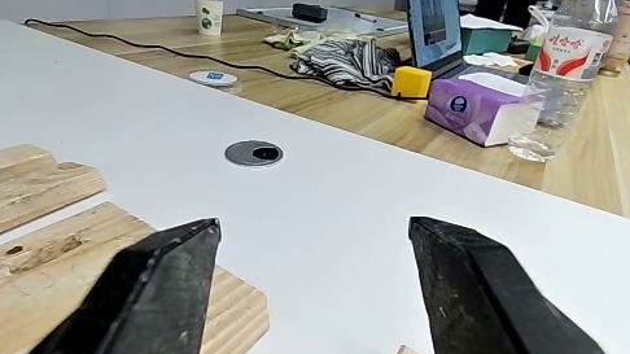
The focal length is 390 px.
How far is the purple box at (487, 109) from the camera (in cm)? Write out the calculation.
Physical span ~ 15.6 cm
Opposite edges: (430, 90), (534, 125)
Span in pixels = sqrt((534 - 430)**2 + (125 - 90)**2) = 110 px
Distance = focal length * physical span / span in pixels = 390 * 15.6 / 110 = 55.3 cm
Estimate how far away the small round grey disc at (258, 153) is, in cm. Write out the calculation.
Physical span ~ 5.9 cm
Opposite edges: (226, 153), (283, 153)
Span in pixels = 283 - 226 = 57 px
Distance = focal length * physical span / span in pixels = 390 * 5.9 / 57 = 40.4 cm
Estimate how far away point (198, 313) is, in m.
0.089
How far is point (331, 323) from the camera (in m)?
0.228
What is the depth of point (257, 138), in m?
0.448
